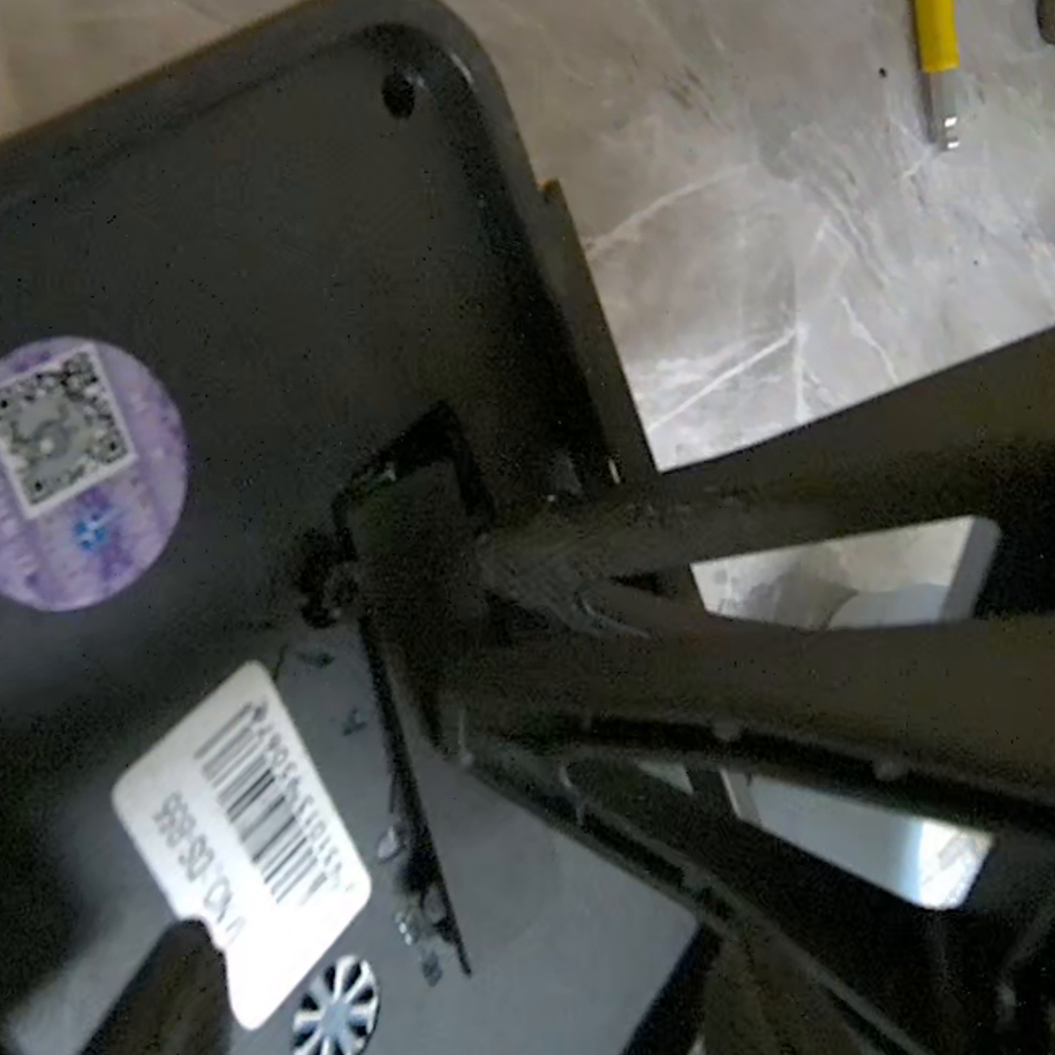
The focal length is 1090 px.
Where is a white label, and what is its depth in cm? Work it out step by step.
Position in the image: (228, 813)
Edge pixels: (166, 895), (331, 799)
Span in the image = √((331 - 166)² + (895 - 799)²) = 191 px
Real span ≈ 1.9 cm
Distance = focal length · real span / span in the image = 1090 · 1.9 / 191 = 10.8 cm
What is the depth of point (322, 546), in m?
0.118
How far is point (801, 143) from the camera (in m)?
0.255
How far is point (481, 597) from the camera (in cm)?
13.4
